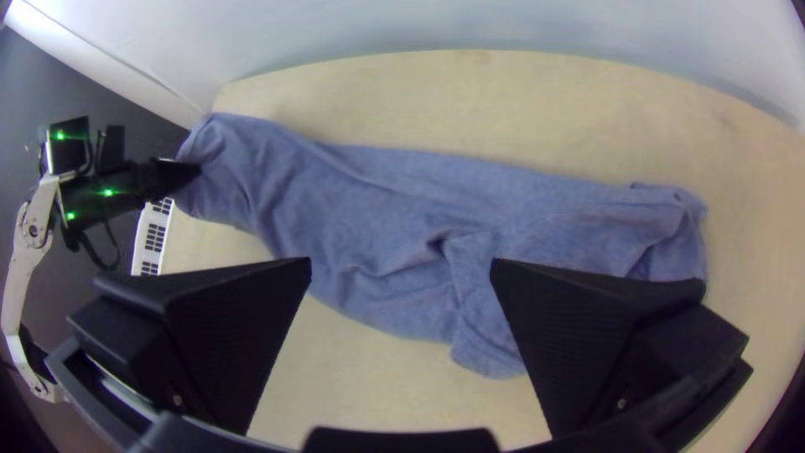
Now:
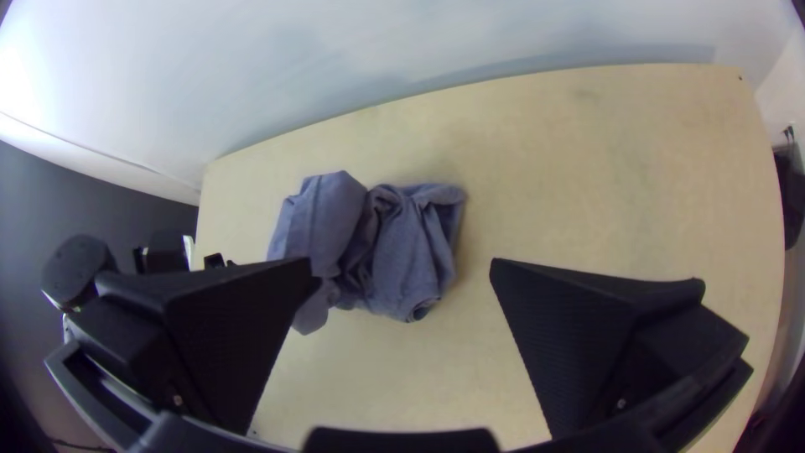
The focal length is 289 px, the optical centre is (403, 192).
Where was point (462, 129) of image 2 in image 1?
[606, 114]
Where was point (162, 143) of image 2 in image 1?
[178, 51]
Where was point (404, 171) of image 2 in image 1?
[523, 144]
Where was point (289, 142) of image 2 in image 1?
[345, 72]
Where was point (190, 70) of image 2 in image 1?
out of view
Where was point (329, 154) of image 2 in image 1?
[405, 97]
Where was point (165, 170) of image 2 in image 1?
[175, 88]
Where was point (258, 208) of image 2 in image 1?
hidden
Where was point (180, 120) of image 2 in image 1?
[207, 21]
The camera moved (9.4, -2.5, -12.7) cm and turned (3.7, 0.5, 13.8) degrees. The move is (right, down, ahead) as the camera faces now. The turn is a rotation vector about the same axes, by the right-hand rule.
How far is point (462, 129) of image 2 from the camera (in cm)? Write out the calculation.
Match in image 1: (606, 114)
Lens distortion: too large to triangulate
Depth by eye ≈ 34.9 cm
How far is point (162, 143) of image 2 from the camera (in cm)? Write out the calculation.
Match in image 1: (178, 51)
Lens distortion: too large to triangulate
Depth by eye ≈ 57.9 cm
